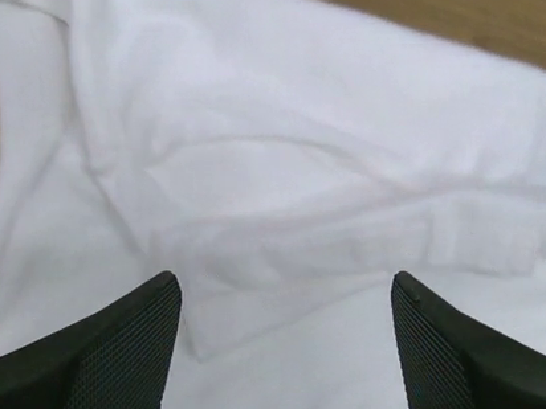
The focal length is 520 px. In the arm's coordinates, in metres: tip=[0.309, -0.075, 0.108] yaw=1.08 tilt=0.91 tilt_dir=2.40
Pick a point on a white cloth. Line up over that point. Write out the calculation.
White cloth: pixel (281, 147)
Spot straight below the gripper: (233, 263)
Gap right in the image ≈ 0.023 m
Gap up in the image ≈ 0.051 m
Image right, in the arm's axes = (cos(yaw), sin(yaw)) = (cos(1.08), sin(1.08)) = (0.471, 0.882)
Image up, in the arm's axes = (-sin(yaw), cos(yaw)) = (-0.882, 0.471)
Move = gap right × image right + gap up × image up = 0.023 × (0.471, 0.882) + 0.051 × (-0.882, 0.471) = (-0.034, 0.044) m
Target = tip + move = (0.309, -0.075) + (-0.034, 0.044) = (0.275, -0.031) m
Distance to move = √((-0.034)² + 0.044²) = 0.056 m
Lined up before moving (within 0.02 m)? 0.056 ≥ 0.02, so no
